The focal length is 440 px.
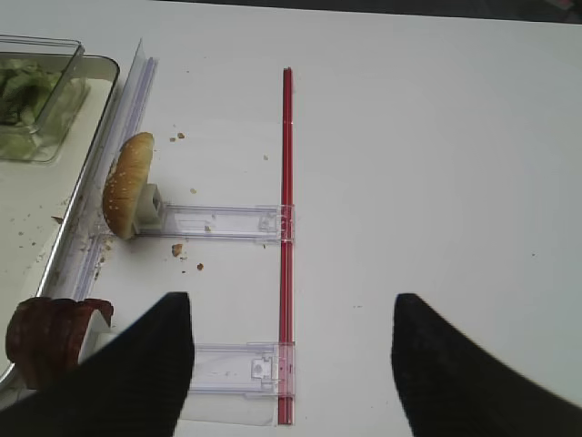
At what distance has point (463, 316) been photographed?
0.367 m

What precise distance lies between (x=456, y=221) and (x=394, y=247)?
7.1 cm

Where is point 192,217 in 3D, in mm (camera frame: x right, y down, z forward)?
(-93, 11, 407)

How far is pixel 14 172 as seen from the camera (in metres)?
0.421

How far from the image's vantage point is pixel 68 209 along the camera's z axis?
377mm

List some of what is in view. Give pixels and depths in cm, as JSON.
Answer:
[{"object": "patties", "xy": [51, 337], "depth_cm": 27.5}]

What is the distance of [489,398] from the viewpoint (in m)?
0.072

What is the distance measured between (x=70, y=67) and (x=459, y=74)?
0.448 m

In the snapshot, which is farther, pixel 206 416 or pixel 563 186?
pixel 563 186

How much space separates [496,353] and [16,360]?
336mm

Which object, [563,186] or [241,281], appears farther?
[563,186]

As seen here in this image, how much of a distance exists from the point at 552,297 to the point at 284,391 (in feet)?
0.795

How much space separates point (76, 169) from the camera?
429mm

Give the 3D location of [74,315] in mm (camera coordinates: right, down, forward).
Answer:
(-140, 71, 286)

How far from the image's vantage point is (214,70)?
1.760 feet

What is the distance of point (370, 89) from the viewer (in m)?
0.535

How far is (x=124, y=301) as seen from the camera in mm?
355

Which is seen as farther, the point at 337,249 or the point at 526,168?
the point at 526,168
